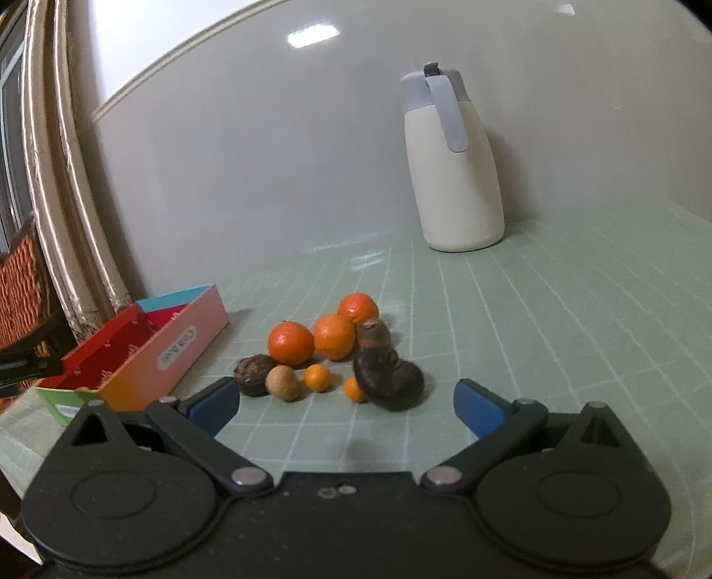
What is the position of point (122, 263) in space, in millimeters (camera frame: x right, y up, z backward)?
(-606, 106, -742)

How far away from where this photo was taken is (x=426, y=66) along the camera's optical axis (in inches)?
13.24

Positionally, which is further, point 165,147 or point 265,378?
point 165,147

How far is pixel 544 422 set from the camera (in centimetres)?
7.5

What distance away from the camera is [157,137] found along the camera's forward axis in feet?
1.937

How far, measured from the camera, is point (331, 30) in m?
0.439

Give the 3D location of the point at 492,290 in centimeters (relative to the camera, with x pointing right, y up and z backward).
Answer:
(15.0, 1.3, -31.8)

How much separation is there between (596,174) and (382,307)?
18.96 inches

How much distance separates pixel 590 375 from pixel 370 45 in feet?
1.870

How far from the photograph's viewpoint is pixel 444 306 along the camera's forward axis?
12.50 inches

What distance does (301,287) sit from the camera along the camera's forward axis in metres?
0.478

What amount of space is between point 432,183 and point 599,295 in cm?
25.7

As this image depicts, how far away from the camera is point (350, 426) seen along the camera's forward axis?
0.668ft

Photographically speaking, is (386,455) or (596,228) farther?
(596,228)

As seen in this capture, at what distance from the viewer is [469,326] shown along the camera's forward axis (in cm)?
27.3

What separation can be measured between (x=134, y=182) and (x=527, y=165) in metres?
0.848

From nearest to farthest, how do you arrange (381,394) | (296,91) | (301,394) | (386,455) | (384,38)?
(386,455) → (381,394) → (301,394) → (384,38) → (296,91)
